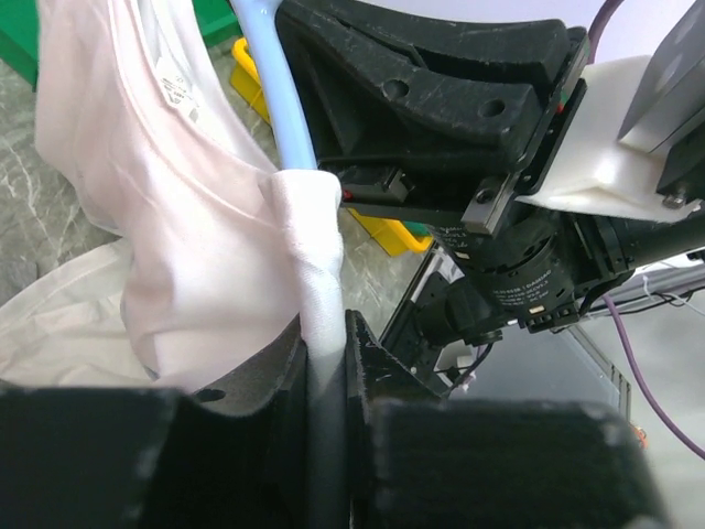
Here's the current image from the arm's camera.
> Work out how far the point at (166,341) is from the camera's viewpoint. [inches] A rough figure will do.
7 inches
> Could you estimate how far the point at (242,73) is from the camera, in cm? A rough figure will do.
57 centimeters
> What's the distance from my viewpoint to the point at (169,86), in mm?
160 millimeters
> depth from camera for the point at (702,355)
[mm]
850 millimeters
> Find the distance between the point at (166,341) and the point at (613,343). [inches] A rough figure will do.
39 inches
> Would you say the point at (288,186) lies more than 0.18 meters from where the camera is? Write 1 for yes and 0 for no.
0
